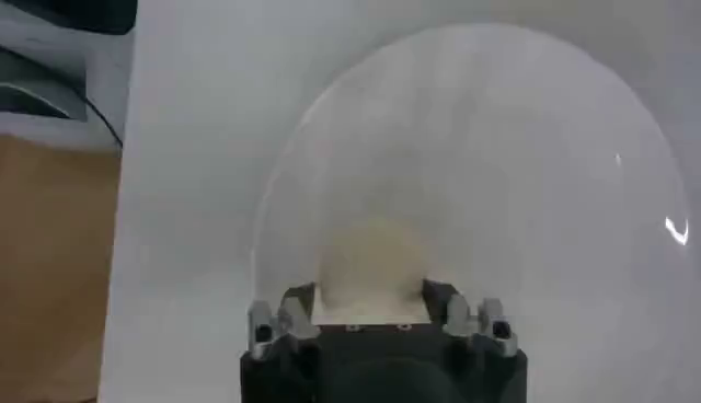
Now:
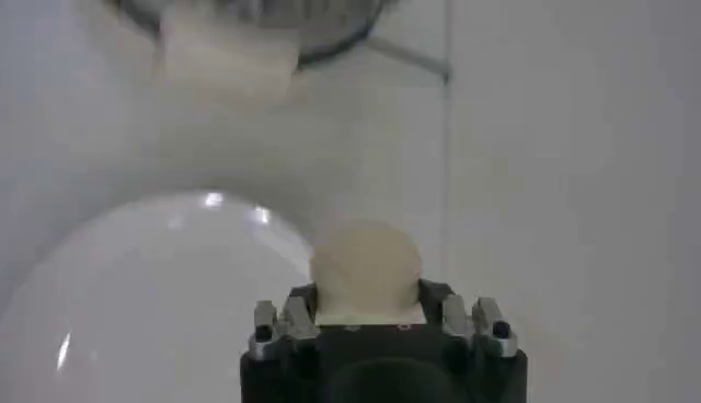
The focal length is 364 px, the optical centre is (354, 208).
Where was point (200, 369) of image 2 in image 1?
[502, 286]
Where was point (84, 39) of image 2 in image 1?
out of view
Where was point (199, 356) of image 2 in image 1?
[503, 267]
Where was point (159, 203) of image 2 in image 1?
[469, 27]
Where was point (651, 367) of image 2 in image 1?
out of view
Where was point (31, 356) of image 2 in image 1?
[311, 221]
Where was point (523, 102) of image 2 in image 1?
out of view
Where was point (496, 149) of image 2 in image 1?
out of view
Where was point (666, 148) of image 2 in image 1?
out of view
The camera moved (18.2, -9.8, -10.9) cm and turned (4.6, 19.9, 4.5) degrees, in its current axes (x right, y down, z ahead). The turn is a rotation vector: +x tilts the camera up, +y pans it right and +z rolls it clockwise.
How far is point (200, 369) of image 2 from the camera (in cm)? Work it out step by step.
In image 1: (502, 286)
Lens distortion: small
With the camera's turn undone = (502, 286) rotated by (-4.6, -19.9, -4.5) degrees = (376, 304)
Disparity in x = 376 − 200 = 176 px
Pixels from centre = 376 − 354 = 22 px
Depth = (focal length × move right − pixels from centre × move ahead) / disparity = (364 × 18.2 − 22 × (-10.9)) / 176 = (6624.8 − (-239.8)) / 176 = 6864.6 / 176 = 39.0 cm
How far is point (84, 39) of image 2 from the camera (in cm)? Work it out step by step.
In image 1: out of view, so can't triangulate
Depth ≈ 35.3 cm
